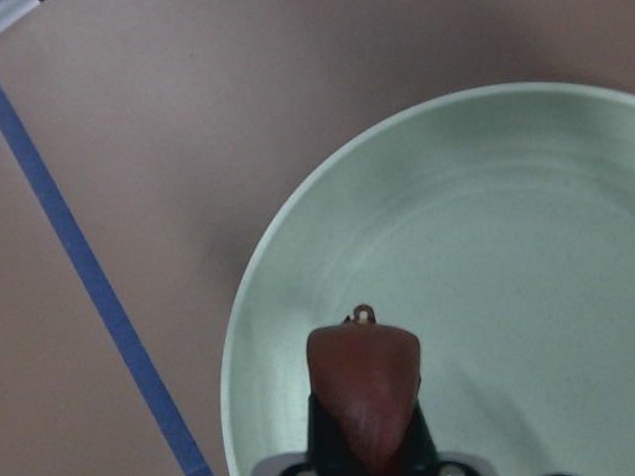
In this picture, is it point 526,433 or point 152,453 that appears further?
point 152,453

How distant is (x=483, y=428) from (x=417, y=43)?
0.486ft

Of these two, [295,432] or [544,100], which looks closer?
[544,100]

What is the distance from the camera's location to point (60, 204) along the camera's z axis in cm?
24.7

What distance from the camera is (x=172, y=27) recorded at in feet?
0.81

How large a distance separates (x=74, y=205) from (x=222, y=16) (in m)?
0.10

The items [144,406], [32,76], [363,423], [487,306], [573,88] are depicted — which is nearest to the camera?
[363,423]

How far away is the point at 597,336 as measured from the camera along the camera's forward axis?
0.20m

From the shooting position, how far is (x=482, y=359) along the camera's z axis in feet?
0.68

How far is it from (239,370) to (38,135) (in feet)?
0.47

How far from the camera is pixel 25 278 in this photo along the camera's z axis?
0.25m

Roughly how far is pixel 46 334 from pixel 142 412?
54mm

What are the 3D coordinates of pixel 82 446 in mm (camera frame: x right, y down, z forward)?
(-95, 84, 233)

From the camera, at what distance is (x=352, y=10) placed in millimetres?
234

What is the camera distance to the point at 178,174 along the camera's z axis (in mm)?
239

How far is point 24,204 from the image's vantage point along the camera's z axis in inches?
9.86

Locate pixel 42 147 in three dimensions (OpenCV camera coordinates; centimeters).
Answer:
(-12.2, -4.0, 25.3)

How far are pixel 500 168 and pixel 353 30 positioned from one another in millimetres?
83

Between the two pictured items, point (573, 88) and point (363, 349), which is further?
point (573, 88)

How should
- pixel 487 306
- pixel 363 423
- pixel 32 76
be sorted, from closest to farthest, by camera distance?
pixel 363 423 → pixel 487 306 → pixel 32 76

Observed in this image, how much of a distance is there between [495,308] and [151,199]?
144 mm

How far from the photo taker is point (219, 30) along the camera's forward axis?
0.799 ft

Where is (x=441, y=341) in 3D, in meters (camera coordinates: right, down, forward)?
(0.045, 0.038, 0.210)
